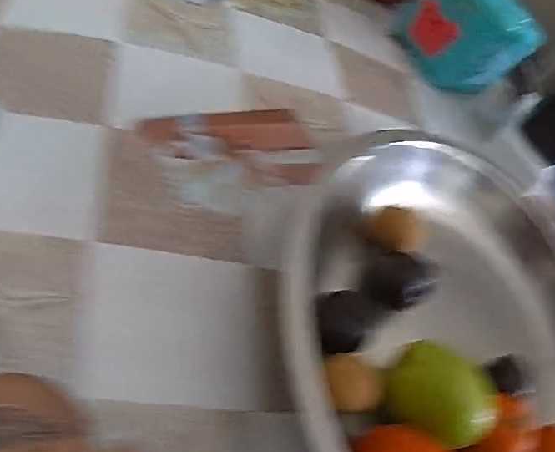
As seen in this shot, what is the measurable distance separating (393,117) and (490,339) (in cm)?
14.8

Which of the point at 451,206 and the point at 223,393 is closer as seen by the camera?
the point at 223,393

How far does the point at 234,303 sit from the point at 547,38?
58.1 centimetres

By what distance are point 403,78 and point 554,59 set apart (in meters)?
0.222

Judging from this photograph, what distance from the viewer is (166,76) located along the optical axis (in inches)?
9.99

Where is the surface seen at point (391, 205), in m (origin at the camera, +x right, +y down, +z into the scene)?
(0.056, -0.012, 0.250)

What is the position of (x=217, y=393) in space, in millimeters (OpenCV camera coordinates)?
(-22, 62, 181)

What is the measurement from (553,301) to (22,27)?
0.344 m

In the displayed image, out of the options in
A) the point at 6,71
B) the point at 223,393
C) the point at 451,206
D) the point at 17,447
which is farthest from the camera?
the point at 451,206

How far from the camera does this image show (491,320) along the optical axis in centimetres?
27.5

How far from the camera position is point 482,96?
0.422 m

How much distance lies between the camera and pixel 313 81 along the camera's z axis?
304 mm

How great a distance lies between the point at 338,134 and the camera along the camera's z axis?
11.32 inches

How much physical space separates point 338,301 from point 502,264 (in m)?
0.151

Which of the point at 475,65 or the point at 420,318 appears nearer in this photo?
the point at 420,318

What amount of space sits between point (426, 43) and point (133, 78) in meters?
0.237

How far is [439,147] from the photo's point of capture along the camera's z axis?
27.2cm

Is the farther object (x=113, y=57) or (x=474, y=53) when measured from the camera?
(x=474, y=53)

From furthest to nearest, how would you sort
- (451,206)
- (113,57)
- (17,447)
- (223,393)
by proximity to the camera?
1. (451,206)
2. (113,57)
3. (223,393)
4. (17,447)

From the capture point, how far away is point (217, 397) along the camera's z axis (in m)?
0.180

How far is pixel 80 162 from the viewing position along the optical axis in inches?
8.12

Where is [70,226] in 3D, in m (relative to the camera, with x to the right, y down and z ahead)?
(-0.080, -0.002, 0.189)

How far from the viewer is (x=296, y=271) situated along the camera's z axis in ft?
0.606
